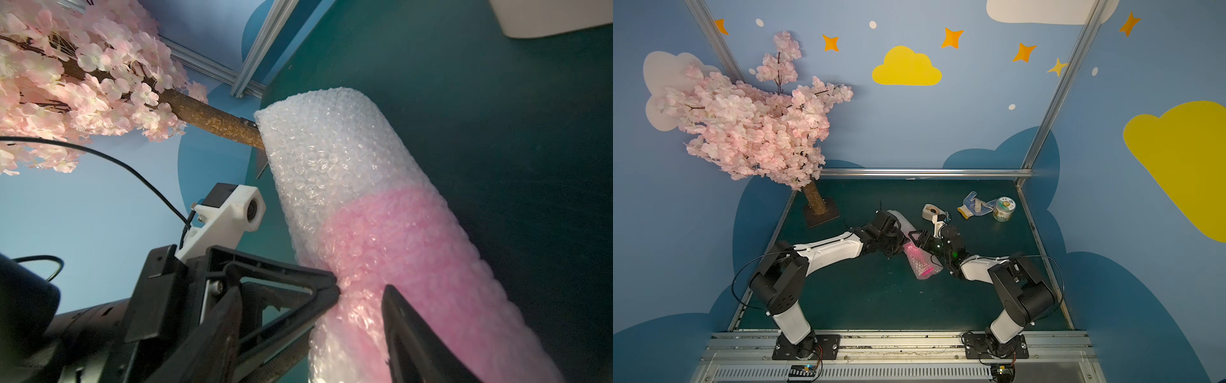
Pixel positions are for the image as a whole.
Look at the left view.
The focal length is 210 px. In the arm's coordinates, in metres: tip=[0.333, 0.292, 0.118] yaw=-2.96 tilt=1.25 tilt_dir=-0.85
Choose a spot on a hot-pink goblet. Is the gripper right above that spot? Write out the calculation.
Hot-pink goblet: pixel (398, 239)
Going straight down, the gripper lands at: (358, 308)
Error right in the picture: about 0.019 m
Error up in the picture: about 0.031 m
Picture right, in the arm's axes = (cos(yaw), sin(yaw)) = (cos(-2.96), sin(-2.96)) = (-0.984, -0.181)
Picture up, in the arm's axes = (-sin(yaw), cos(yaw)) = (0.181, -0.984)
Move = error right * picture right + error up * picture up = 0.019 * (-0.984, -0.181) + 0.031 * (0.181, -0.984) = (-0.013, -0.034) m
Target = tip + move = (0.333, 0.292) + (-0.013, -0.034) = (0.320, 0.258) m
Distance to move = sqrt((-0.013)^2 + (-0.034)^2) = 0.036 m
Lined up (within 0.02 m)? 0.036 >= 0.02, so no
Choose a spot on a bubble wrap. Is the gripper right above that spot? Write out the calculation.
Bubble wrap: pixel (331, 149)
Going straight down, the gripper lands at: (358, 308)
Error right in the picture: about -0.010 m
Error up in the picture: about 0.095 m
Picture right, in the arm's axes = (cos(yaw), sin(yaw)) = (cos(-2.96), sin(-2.96)) = (-0.984, -0.181)
Picture up, in the arm's axes = (-sin(yaw), cos(yaw)) = (0.181, -0.984)
Move = error right * picture right + error up * picture up = -0.010 * (-0.984, -0.181) + 0.095 * (0.181, -0.984) = (0.027, -0.092) m
Target = tip + move = (0.333, 0.292) + (0.027, -0.092) = (0.360, 0.200) m
Distance to move = sqrt(0.027^2 + (-0.092)^2) = 0.096 m
Lined up (within 0.02 m)? 0.096 >= 0.02, so no
